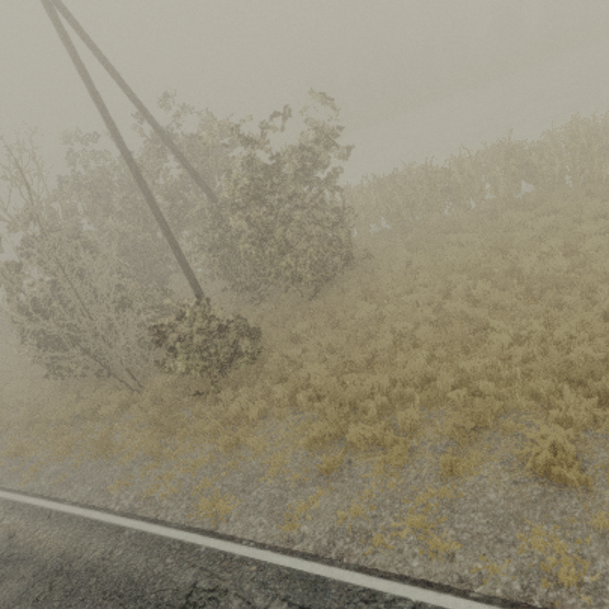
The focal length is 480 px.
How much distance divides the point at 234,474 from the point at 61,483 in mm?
5723

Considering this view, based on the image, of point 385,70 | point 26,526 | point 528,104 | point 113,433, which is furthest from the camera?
point 385,70

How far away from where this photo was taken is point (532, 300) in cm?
1101

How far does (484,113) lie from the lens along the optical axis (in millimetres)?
32309

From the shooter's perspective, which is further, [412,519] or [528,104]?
[528,104]

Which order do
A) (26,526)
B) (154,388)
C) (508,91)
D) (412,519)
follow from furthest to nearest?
(508,91), (154,388), (26,526), (412,519)

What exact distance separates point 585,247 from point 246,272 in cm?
1030

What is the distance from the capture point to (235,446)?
10.6 meters

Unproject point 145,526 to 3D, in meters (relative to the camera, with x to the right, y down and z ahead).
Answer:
(-3.09, 4.39, 9.39)

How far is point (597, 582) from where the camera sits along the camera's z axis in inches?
202

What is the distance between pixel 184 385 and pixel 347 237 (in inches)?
262

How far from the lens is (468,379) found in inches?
371

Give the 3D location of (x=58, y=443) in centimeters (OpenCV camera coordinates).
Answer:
(-703, 407, 1415)

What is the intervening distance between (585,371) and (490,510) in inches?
113

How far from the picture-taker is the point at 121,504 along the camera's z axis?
10643 mm

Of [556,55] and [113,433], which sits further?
[556,55]

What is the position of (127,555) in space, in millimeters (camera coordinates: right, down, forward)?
(-3248, 4669, 8829)

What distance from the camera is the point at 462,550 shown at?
20.4ft

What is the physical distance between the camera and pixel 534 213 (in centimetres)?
1518

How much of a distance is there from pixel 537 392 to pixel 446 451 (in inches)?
76.8

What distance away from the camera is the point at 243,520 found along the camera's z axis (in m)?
8.54

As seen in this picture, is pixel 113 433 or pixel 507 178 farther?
pixel 507 178
